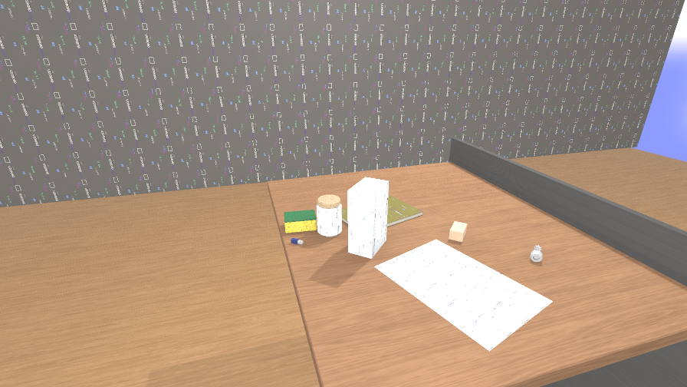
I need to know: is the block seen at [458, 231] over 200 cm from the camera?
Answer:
No
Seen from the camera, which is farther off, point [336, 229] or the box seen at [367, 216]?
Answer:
Point [336, 229]
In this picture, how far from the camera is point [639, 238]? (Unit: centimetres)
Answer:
81.0 cm
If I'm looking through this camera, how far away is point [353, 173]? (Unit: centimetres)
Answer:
138.5 cm
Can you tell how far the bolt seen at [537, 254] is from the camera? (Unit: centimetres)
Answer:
80.9 cm
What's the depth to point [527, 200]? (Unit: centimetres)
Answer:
112.3 cm
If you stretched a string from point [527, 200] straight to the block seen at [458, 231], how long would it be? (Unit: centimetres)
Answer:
38.0 cm
